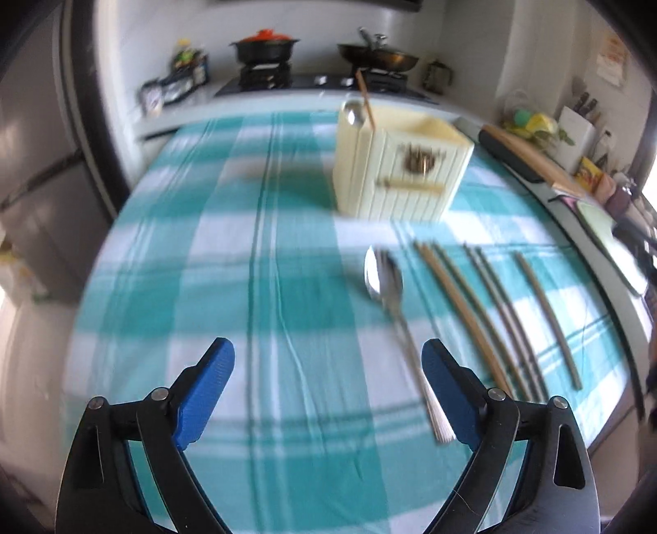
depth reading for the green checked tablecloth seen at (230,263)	0.266 m
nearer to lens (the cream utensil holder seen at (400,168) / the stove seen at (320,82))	The cream utensil holder
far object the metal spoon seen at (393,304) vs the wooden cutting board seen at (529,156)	The wooden cutting board
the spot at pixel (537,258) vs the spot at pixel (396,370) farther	The spot at pixel (537,258)
